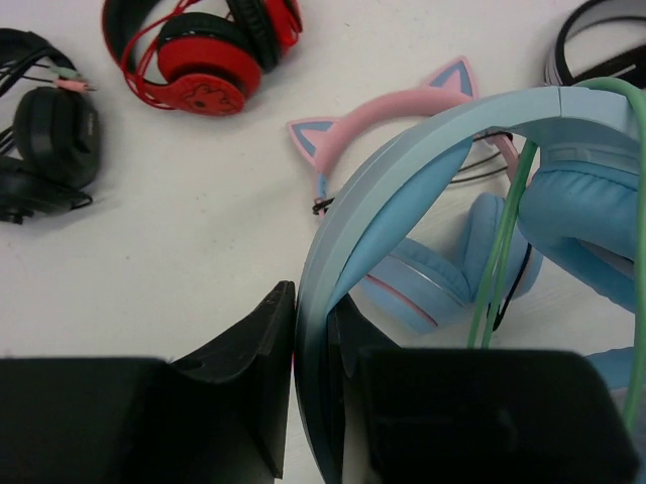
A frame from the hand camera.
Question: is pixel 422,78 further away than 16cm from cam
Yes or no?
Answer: yes

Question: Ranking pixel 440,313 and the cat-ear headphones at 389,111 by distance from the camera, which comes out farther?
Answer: the cat-ear headphones at 389,111

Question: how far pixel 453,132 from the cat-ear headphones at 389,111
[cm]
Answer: 25.7cm

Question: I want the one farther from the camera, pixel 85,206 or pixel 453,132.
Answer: pixel 85,206

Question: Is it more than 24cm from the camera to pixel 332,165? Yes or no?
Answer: yes

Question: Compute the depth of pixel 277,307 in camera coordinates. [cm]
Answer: 11.4cm

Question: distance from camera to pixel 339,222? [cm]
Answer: 11.5cm

